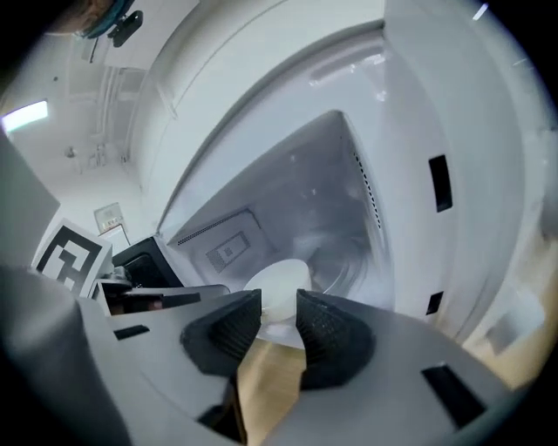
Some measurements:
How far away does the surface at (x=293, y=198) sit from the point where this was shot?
13.2 in.

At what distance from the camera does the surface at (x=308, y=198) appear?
12.6 in.

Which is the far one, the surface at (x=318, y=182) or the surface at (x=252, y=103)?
The surface at (x=318, y=182).

